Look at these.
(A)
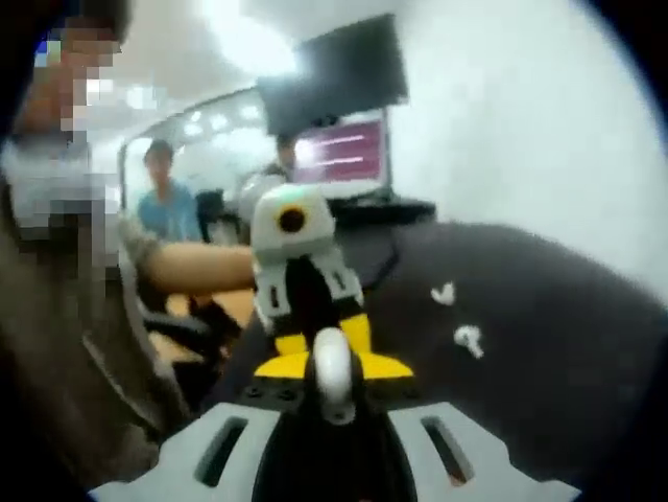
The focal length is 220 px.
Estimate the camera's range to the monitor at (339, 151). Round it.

I'd say 74 cm.

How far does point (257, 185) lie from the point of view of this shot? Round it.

Its depth is about 19 cm.

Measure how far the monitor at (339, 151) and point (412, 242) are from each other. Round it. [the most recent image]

They're about 46 cm apart.

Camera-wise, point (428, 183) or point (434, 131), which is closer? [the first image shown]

Point (434, 131) is in front.

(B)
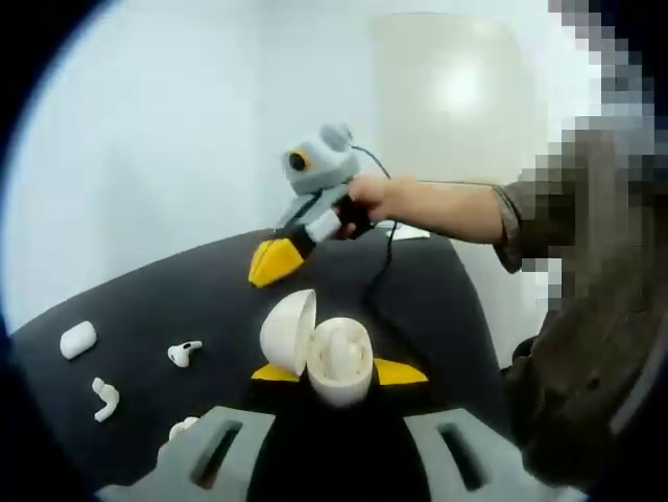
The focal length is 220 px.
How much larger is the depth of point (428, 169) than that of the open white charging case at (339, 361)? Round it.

Around 58 cm, I think.

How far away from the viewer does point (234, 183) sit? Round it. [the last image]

Roughly 70 cm.

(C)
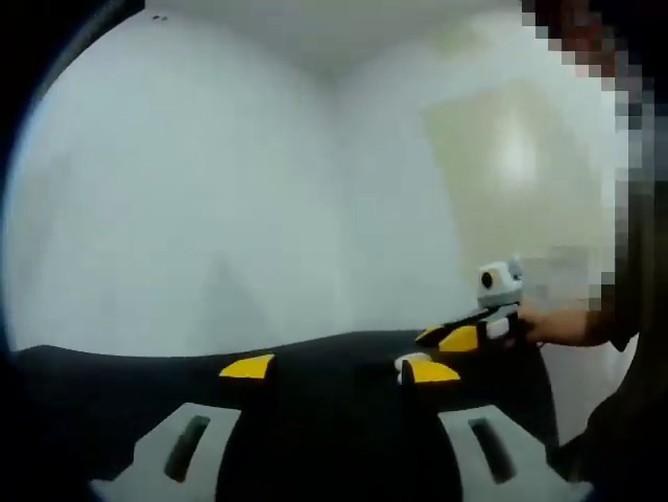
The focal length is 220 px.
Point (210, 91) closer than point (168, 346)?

no

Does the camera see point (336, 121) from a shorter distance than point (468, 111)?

no

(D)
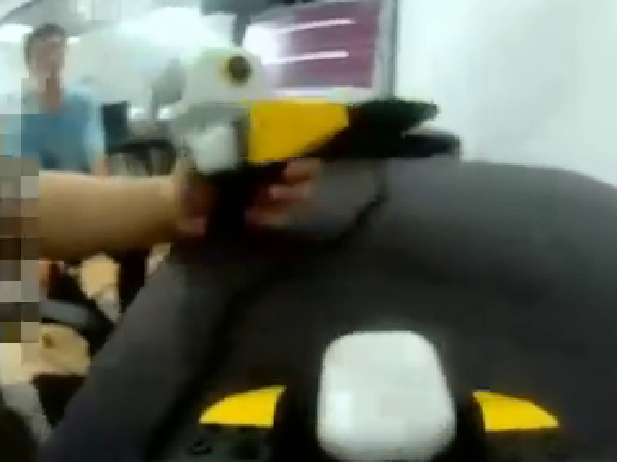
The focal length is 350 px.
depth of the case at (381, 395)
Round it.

Its depth is about 9 cm.

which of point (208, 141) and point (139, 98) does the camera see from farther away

That's point (139, 98).

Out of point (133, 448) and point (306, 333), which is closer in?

The nearer one is point (133, 448).

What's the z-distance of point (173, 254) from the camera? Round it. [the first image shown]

26 cm from the camera.

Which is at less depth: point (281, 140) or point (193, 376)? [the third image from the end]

The closer one is point (193, 376).

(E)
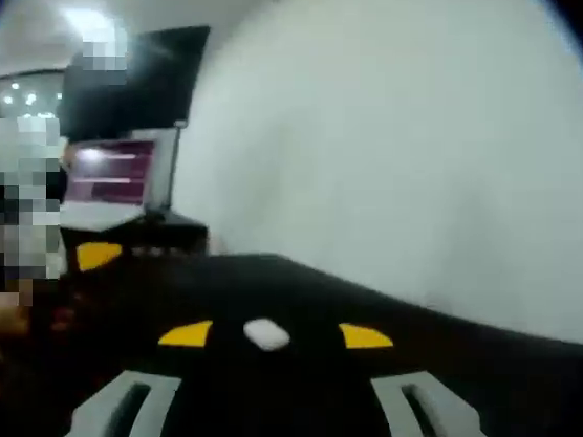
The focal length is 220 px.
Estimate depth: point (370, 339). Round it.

That's 8 cm.

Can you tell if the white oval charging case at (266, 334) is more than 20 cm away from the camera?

yes

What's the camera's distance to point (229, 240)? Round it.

Around 110 cm.

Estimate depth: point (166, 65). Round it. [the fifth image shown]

It's roughly 47 cm from the lens.

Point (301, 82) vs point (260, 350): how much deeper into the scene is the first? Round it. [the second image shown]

Around 53 cm, I think.

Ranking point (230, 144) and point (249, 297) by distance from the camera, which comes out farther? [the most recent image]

Point (230, 144) is farther.

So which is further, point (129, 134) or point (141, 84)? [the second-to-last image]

Probably point (141, 84).

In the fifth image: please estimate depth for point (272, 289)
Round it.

Its depth is about 47 cm.

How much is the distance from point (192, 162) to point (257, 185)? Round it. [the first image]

Somewhere around 346 cm.

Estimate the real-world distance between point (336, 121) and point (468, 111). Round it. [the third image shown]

Approximately 74 cm.

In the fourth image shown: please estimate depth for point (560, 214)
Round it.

Depth: 31 cm.

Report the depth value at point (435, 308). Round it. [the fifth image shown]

I'd estimate 40 cm.

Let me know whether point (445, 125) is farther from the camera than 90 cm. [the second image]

no

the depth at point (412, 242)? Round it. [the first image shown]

Roughly 47 cm from the viewpoint.

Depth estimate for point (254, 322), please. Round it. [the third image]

Roughly 63 cm from the viewpoint.

